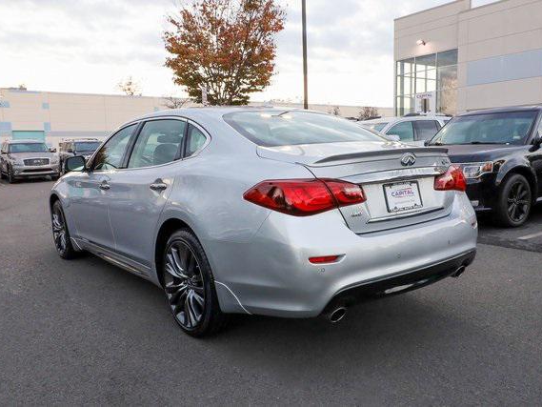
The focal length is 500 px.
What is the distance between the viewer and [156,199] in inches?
148

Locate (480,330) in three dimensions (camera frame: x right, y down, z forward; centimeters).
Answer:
(147, 89, 352)

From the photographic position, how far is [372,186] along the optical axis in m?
3.01

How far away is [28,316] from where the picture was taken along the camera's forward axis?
13.5 feet

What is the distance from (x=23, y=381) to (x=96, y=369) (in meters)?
0.41

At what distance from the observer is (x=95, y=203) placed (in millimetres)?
4813

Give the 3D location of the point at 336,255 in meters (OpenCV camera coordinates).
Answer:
(0.36, 0.29, 2.77)

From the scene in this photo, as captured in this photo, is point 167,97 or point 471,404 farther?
point 167,97

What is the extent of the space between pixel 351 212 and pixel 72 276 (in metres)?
3.55

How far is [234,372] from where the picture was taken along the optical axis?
3.07 m

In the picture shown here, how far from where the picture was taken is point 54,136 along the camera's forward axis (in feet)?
181

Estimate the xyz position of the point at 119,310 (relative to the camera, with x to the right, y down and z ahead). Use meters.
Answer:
(-1.26, 0.89, 4.22)

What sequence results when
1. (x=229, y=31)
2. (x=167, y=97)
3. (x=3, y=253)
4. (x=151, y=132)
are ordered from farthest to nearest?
(x=167, y=97)
(x=229, y=31)
(x=3, y=253)
(x=151, y=132)

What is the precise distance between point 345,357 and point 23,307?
2.85m

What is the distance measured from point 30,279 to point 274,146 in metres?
3.34

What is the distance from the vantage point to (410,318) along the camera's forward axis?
377 cm

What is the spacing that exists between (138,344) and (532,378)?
2.49 m

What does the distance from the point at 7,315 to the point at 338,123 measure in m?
3.16

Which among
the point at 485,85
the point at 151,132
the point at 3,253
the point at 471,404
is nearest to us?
the point at 471,404

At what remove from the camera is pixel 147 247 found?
3.95 meters

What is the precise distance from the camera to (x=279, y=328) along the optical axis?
3.71 metres

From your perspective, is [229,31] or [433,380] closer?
[433,380]

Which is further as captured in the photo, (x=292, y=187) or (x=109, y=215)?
(x=109, y=215)
